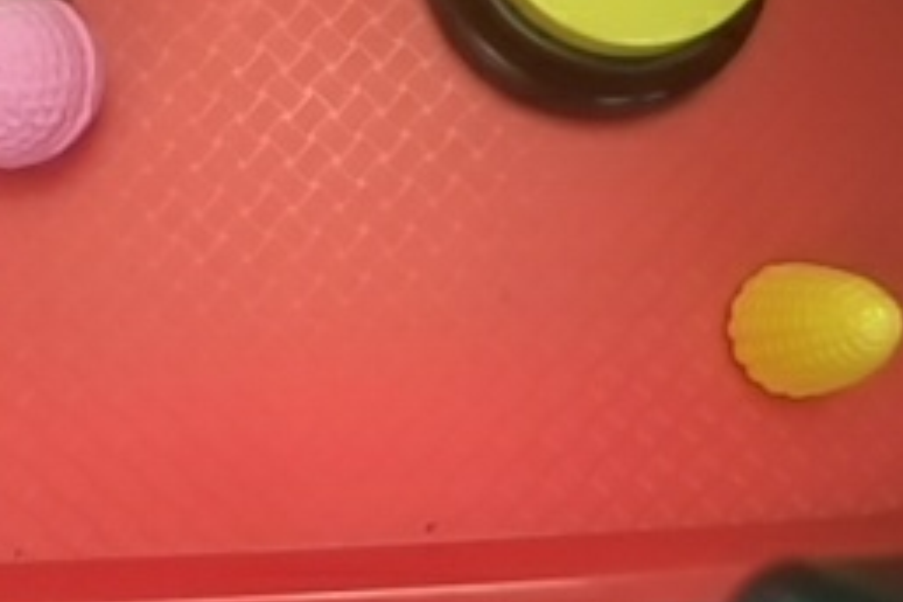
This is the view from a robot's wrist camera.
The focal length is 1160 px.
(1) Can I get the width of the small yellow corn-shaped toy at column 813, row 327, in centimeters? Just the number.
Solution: 4.1
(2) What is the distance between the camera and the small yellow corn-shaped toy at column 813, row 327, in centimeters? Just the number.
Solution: 26.7
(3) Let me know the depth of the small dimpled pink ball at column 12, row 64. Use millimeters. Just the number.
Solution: 251
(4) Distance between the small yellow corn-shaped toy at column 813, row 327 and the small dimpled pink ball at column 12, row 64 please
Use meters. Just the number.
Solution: 0.192
